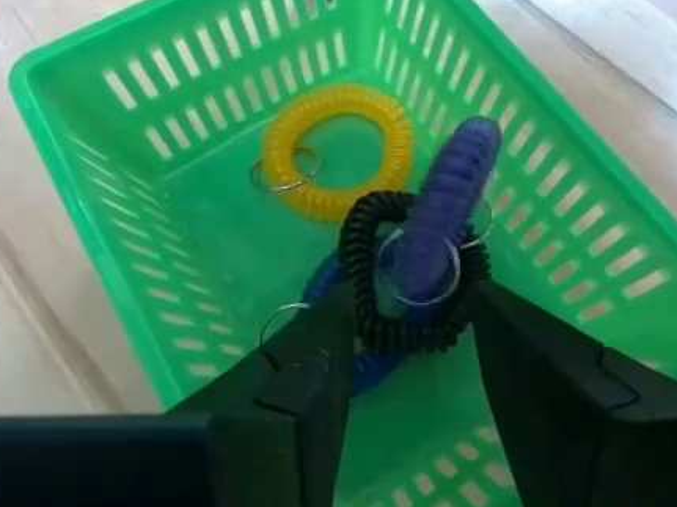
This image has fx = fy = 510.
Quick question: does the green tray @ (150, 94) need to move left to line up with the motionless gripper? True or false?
false
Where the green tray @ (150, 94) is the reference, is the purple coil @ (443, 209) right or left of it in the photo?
right
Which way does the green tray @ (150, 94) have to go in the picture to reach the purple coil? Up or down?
down
